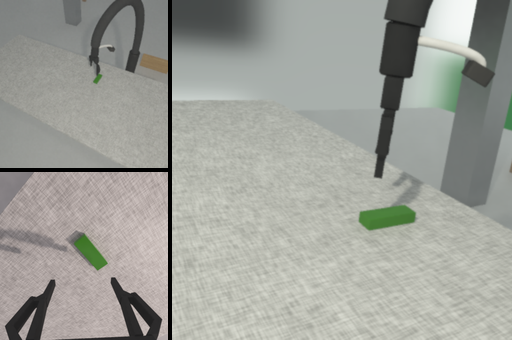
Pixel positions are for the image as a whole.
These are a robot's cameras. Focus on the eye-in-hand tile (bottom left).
Which is closest to the camera between the surface at (103, 288) and the block seen at (90, 252)?
=> block seen at (90, 252)
From the camera, how far is the surface at (15, 199)? (in millimeters) Number only.
=> 199
Would you say the surface at (69, 250) sits under 400 mm away from the camera?
=> Yes
